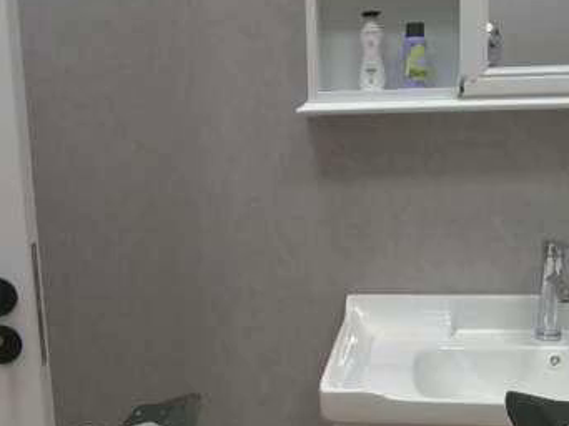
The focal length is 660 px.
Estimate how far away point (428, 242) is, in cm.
25.5
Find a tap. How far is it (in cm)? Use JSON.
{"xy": [556, 292], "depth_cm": 23.3}
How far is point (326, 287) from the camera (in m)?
0.261
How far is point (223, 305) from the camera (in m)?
0.266
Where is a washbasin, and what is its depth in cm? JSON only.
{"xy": [430, 338], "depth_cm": 24.9}
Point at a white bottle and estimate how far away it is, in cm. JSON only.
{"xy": [371, 72], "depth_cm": 24.1}
